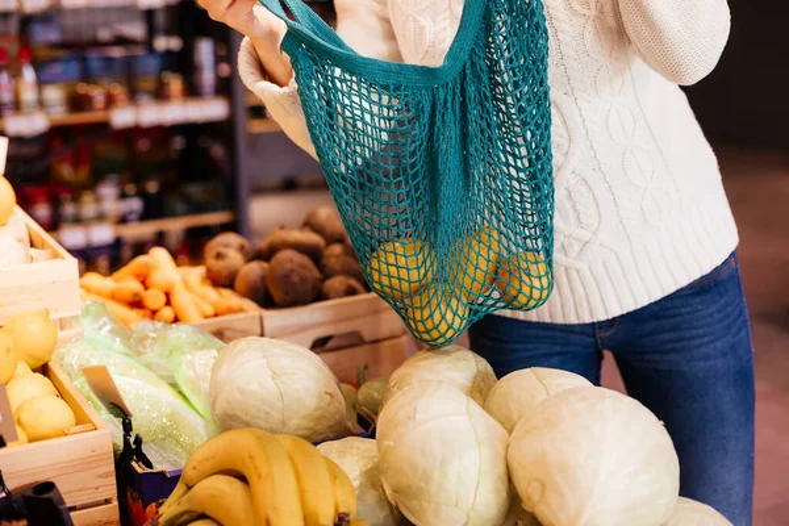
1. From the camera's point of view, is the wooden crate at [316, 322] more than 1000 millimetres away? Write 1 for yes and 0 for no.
1
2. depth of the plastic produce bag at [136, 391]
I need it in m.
The plastic produce bag at [136, 391] sits about 2.130 metres away.
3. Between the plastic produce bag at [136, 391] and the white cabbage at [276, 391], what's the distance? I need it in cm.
It comes to 35.5 centimetres.
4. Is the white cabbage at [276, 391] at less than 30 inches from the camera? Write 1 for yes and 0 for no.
0
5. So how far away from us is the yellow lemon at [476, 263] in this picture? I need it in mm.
Close to 1833 millimetres.
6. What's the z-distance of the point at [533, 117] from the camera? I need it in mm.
It's roughly 1815 millimetres from the lens.
